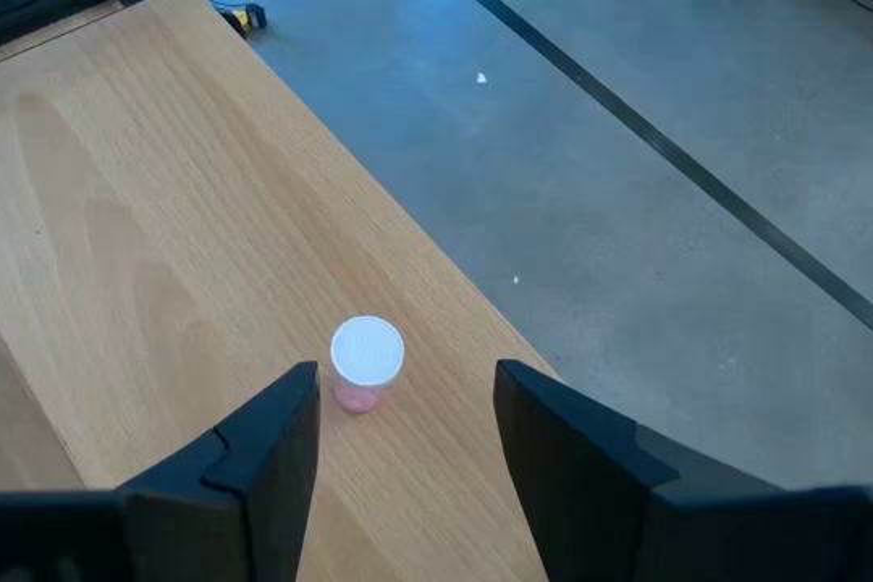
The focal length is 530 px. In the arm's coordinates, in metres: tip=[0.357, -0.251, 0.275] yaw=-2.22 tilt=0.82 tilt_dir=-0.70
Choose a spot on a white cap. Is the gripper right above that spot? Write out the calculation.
White cap: pixel (367, 362)
Spot straight below the gripper: (375, 470)
Error right in the image ≈ -0.006 m
Error up in the image ≈ 0.028 m
Image right, in the arm's axes = (cos(yaw), sin(yaw)) = (cos(-2.22), sin(-2.22)) = (-0.605, -0.797)
Image up, in the arm's axes = (-sin(yaw), cos(yaw)) = (0.797, -0.605)
Move = error right × image right + error up × image up = -0.006 × (-0.605, -0.797) + 0.028 × (0.797, -0.605) = (0.026, -0.012) m
Target = tip + move = (0.357, -0.251) + (0.026, -0.012) = (0.383, -0.263) m
Distance to move = √(0.026² + (-0.012)²) = 0.029 m
Lined up (within 0.02 m)? 0.029 ≥ 0.02, so no
